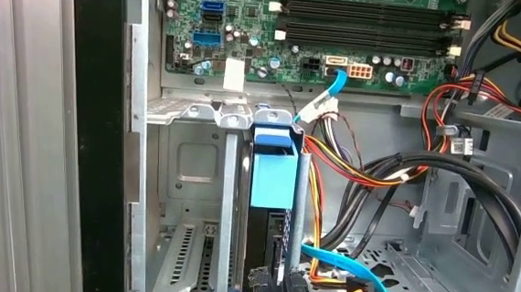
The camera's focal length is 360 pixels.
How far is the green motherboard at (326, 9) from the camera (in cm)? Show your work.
Actual span ≈ 24.4 cm
Endpoints: (166, 4), (464, 14)
Span in the image = √((464 − 166)² + (14 − 4)²) = 298 px
Depth = focal length × actual span ÷ span in the image = 360 × 24.4 ÷ 298 = 29.5 cm
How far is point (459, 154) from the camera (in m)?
0.291
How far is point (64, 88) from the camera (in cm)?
31.8
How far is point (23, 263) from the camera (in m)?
0.350
